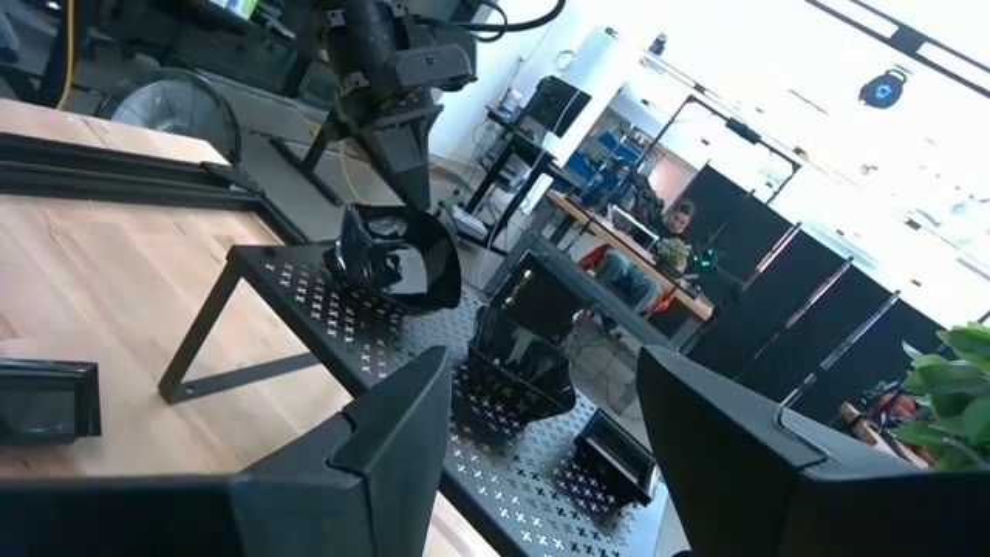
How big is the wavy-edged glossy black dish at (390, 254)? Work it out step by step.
True span ≈ 9.4 cm
Edges: (342, 227), (460, 281)
Apparent span = √((460 − 342)² + (281 − 227)²) = 130 px
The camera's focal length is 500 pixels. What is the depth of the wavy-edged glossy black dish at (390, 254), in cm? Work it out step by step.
Distance = focal length × true span / apparent span = 500 × 9.4 / 130 = 36.2 cm
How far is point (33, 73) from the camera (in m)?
2.153
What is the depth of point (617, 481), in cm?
34.1
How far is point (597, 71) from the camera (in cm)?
475.0
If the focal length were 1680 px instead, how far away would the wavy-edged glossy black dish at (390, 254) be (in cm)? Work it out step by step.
Distance = focal length × true span / apparent span = 1680 × 9.4 / 130 = 121.5 cm
